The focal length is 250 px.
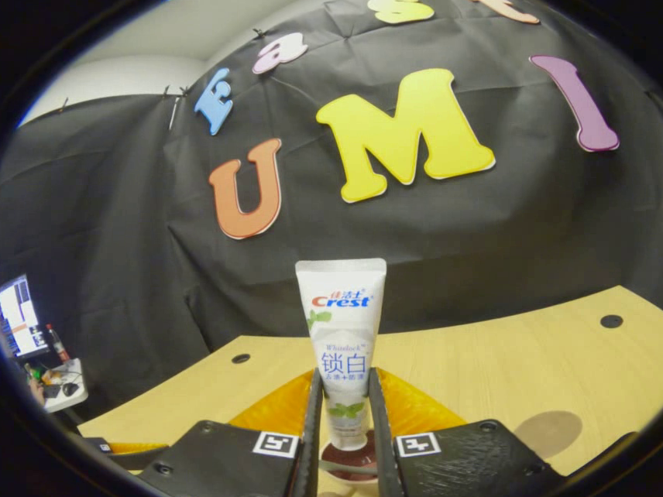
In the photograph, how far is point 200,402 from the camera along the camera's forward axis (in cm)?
36.4

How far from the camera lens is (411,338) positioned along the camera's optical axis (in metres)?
0.476

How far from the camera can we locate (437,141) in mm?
446

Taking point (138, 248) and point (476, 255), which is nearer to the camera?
point (476, 255)

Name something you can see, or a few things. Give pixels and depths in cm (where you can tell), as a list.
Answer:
- cup (348, 461)
- monitor (17, 315)
- coaster (544, 428)
- toothpaste tube (340, 330): 10.3 cm

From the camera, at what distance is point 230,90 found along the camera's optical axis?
0.728m

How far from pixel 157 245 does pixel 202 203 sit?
28.7 centimetres

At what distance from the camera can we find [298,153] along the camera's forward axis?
609 mm

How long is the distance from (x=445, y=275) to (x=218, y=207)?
715 millimetres

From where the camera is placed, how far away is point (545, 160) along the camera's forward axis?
0.324m

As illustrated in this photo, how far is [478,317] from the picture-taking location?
1.533 feet

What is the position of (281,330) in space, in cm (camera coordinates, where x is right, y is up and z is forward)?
(-15.1, -27.1, 68.9)

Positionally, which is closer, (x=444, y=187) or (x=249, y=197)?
(x=444, y=187)

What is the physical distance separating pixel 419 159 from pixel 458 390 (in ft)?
1.616

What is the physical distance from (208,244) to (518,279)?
905mm

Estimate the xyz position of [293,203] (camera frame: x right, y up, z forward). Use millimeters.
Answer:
(-99, 132, 627)

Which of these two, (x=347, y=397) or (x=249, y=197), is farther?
(x=249, y=197)

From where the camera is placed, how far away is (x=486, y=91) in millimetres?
355
